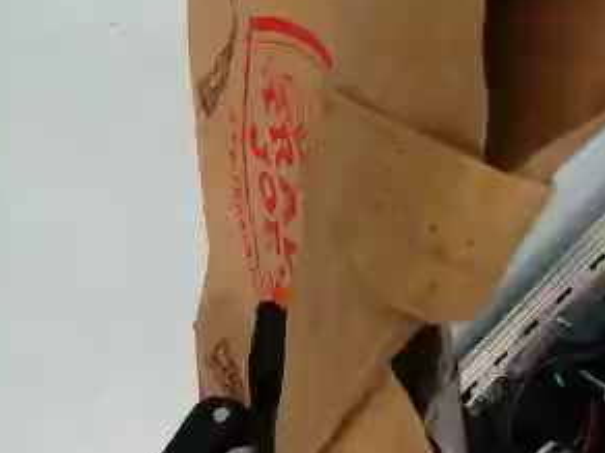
distance from camera to point (533, 414)	52.5 centimeters.
point (533, 414)–point (121, 381) distance	51.9 centimeters.
point (110, 257) range from camera	62.3 centimeters.
point (56, 451) z distance from camera	74.1 centimeters.
